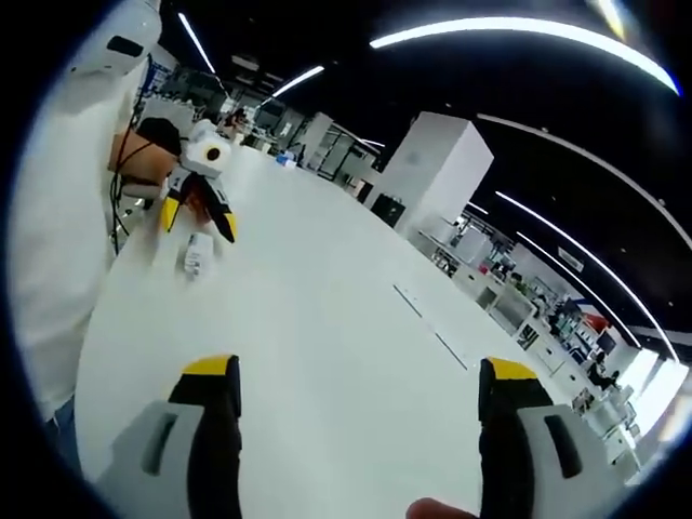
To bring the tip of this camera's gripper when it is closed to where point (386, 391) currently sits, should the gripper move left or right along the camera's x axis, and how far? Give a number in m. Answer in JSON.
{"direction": "right", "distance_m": 0.023}

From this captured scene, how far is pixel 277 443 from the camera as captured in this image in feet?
0.428

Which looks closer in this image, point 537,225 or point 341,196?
point 341,196

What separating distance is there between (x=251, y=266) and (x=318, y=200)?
2.462ft

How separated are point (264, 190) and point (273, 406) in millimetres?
710

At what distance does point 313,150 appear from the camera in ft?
17.523

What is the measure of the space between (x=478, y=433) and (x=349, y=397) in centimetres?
22.0

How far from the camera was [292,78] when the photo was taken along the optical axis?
3.667 m

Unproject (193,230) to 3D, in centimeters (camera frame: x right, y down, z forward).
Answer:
(-27.8, -5.1, 30.4)

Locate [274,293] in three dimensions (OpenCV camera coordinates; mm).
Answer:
(-121, 46, 305)

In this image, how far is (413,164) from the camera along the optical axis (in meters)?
3.149

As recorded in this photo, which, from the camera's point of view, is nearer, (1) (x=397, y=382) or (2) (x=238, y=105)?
(1) (x=397, y=382)

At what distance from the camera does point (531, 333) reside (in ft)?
5.604

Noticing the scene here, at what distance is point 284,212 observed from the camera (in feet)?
2.051

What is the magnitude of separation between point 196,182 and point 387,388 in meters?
0.426

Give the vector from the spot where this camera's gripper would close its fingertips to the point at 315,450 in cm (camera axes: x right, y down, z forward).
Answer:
(-4.9, 10.6, 1.3)

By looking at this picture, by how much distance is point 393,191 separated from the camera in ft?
10.981

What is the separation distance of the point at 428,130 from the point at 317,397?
3.788 m

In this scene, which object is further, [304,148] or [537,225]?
[304,148]

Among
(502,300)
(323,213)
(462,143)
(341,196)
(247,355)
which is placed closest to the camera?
(247,355)

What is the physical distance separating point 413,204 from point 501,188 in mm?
2787

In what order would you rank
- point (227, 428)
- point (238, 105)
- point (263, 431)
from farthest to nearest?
1. point (238, 105)
2. point (263, 431)
3. point (227, 428)

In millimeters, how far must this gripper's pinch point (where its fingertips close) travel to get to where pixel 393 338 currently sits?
254

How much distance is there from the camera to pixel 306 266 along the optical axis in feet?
1.399

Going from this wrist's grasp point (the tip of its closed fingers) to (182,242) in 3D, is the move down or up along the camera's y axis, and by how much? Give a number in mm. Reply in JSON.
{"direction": "up", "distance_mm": 83}

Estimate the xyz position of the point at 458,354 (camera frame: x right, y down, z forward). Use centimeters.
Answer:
(21.7, 20.2, 43.1)

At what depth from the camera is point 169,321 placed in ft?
0.528
